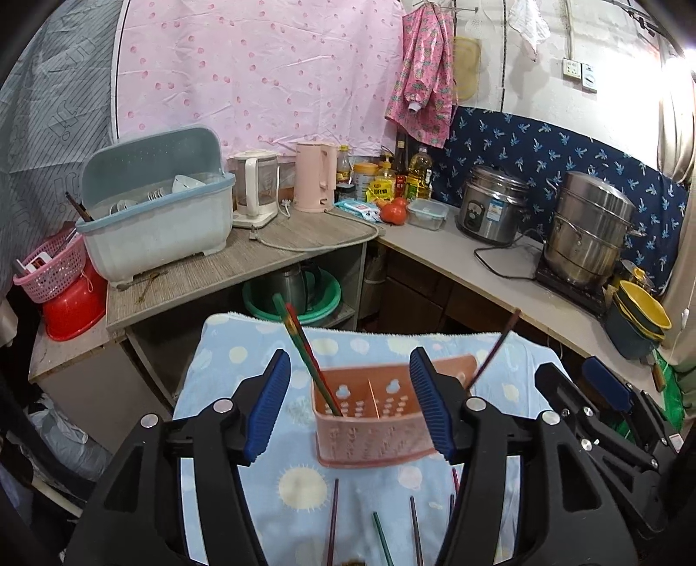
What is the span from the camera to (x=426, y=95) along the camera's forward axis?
91.4cm

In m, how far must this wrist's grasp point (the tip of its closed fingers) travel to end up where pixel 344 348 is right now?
0.35

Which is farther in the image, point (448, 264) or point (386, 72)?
point (386, 72)

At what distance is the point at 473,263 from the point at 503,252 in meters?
0.22

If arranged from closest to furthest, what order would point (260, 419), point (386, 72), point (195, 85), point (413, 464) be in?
1. point (260, 419)
2. point (413, 464)
3. point (195, 85)
4. point (386, 72)

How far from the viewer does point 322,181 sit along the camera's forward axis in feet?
2.83

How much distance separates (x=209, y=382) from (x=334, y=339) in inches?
9.36

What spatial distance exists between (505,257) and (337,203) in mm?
659

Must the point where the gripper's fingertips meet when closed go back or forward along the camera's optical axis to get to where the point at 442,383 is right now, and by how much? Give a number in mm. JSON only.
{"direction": "back", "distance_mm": 42}

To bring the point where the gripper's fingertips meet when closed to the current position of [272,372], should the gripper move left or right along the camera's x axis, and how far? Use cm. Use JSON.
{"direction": "left", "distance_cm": 3.0}

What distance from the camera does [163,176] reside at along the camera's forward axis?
23.13 inches

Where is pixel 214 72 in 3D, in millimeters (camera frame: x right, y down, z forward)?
(-399, -624, 537)

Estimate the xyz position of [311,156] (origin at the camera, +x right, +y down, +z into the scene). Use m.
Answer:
(-0.123, -0.416, 0.814)

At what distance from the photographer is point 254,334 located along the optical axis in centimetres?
46.7

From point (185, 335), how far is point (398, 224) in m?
0.87

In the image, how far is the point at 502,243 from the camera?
88.6 cm

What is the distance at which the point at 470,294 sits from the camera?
0.76 metres

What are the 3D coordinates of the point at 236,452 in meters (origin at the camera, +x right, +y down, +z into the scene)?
(-0.032, 0.048, 0.060)

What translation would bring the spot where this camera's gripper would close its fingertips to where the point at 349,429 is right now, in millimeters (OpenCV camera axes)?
(1, 107, 101)

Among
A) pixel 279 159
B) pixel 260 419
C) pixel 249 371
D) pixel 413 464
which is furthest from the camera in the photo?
pixel 279 159

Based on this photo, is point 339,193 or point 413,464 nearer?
point 413,464

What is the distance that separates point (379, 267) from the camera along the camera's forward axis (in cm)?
104.6

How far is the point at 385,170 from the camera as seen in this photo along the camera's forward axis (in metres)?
1.01

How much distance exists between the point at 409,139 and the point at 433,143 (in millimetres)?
118

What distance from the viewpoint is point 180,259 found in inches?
23.18

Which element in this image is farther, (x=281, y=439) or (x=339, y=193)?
(x=339, y=193)

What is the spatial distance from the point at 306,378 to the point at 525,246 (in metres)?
1.02
